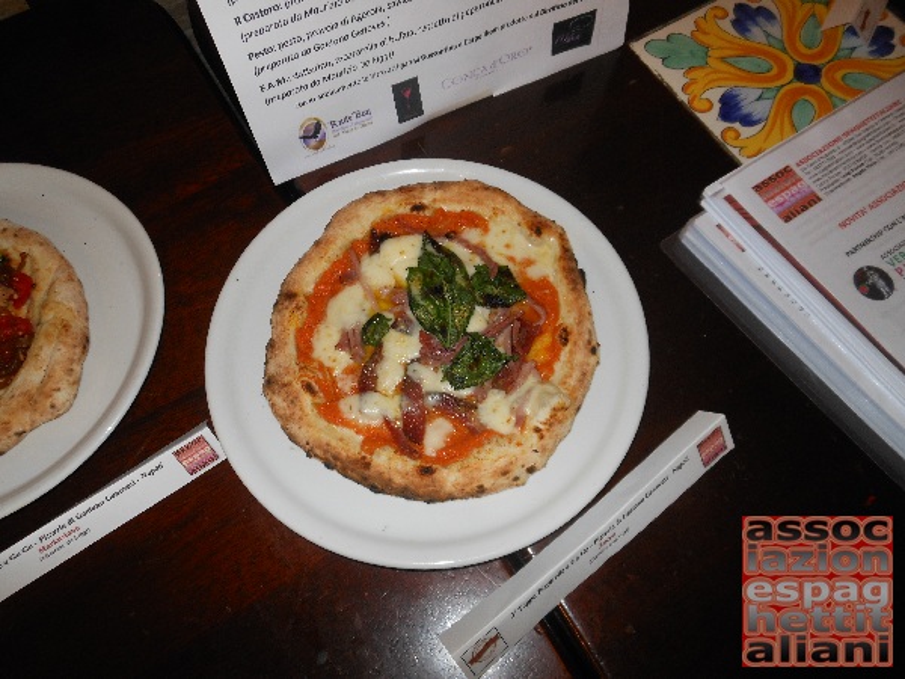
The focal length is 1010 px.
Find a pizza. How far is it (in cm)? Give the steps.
Location: (432, 343)
Opposite edges: (275, 415), (579, 270)
Apparent size = sqrt((579 - 275)^2 + (415 - 270)^2) = 337 px
True size: about 24.3 cm
Distance from the camera = focal length * true size / apparent size = 1010 * 24.3 / 337 = 72.8 cm
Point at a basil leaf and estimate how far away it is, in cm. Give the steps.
Location: (441, 293)
Opposite edges: (427, 234), (451, 346)
Apparent size = sqrt((451 - 427)^2 + (346 - 234)^2) = 115 px
True size: about 8.2 cm
Distance from the camera = focal length * true size / apparent size = 1010 * 8.2 / 115 = 72.0 cm
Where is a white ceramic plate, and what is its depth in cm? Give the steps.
Location: (397, 516)
Opposite edges: (207, 384), (641, 411)
Apparent size = sqrt((641 - 207)^2 + (411 - 384)^2) = 435 px
True size: about 30.3 cm
Distance from the camera = focal length * true size / apparent size = 1010 * 30.3 / 435 = 70.4 cm
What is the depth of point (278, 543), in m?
0.714
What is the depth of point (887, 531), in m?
0.700
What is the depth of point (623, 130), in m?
0.842
